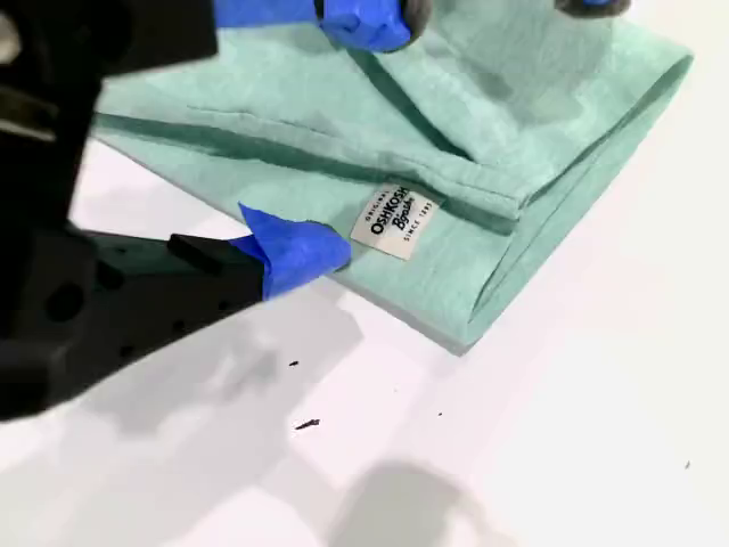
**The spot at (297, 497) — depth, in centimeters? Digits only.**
14.1

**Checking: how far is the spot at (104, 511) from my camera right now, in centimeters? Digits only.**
15.0

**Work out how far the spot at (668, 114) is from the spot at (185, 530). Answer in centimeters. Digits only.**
19.4

